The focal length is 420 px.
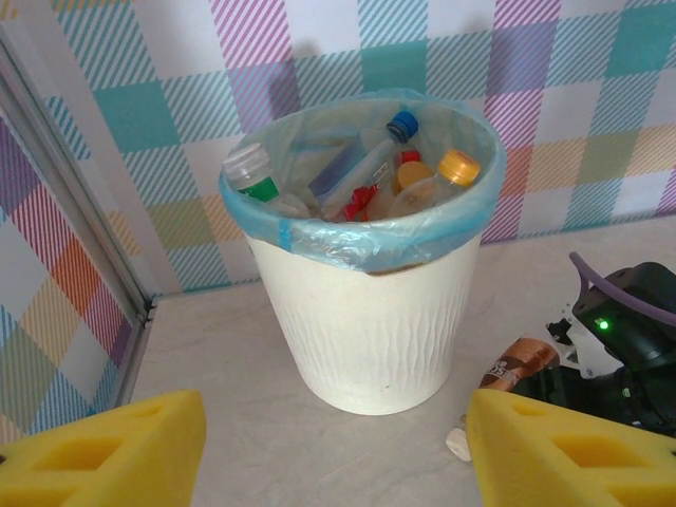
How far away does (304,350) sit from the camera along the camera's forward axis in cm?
45.2

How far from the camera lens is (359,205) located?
43.6 centimetres

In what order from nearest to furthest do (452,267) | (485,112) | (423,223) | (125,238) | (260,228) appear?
(423,223)
(260,228)
(452,267)
(485,112)
(125,238)

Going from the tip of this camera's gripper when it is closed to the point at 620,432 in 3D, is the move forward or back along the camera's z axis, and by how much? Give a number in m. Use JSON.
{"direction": "back", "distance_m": 0.024}

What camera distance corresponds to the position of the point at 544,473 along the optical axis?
61 mm

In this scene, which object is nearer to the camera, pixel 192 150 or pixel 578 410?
pixel 578 410

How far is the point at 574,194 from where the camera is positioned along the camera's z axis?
2.343ft

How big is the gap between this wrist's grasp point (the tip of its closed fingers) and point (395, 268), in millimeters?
244

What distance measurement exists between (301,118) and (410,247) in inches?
10.11

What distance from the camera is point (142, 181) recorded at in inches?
24.01

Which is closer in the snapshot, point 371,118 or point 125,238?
point 371,118

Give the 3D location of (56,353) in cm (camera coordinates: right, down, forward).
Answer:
(-34.9, 12.5, 52.0)

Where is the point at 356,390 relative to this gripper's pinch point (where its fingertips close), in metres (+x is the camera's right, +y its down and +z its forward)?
(0.027, 0.117, 0.374)

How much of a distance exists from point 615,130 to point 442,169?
497 millimetres

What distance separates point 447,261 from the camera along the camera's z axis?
34.9 centimetres

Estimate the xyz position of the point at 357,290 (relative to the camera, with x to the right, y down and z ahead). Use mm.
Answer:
(21, 30, 347)

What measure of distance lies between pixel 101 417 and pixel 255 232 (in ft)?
0.86

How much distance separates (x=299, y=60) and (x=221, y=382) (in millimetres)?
440

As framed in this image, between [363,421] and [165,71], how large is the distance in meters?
0.50

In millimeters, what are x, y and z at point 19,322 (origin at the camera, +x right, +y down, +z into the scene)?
(-355, 77, 466)

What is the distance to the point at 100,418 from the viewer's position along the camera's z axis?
0.247 ft

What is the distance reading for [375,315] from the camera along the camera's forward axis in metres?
0.37

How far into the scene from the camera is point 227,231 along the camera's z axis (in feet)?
2.23

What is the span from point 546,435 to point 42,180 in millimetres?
648

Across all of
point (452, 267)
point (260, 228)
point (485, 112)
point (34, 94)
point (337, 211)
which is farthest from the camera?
point (485, 112)

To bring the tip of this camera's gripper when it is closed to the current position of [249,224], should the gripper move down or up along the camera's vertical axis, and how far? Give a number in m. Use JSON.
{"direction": "up", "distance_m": 0.060}
